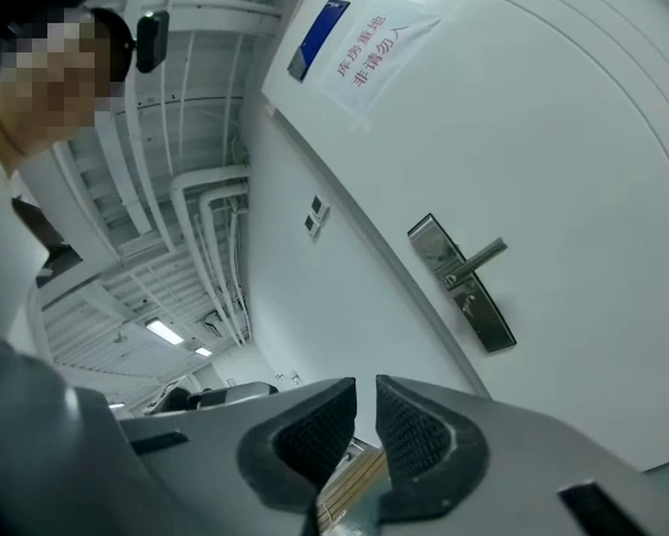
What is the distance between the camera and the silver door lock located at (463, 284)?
39.7 cm
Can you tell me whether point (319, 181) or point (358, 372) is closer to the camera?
Point (319, 181)
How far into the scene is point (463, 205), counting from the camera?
35.9 cm
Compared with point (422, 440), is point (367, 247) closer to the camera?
No
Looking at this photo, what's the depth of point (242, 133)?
142.8 cm
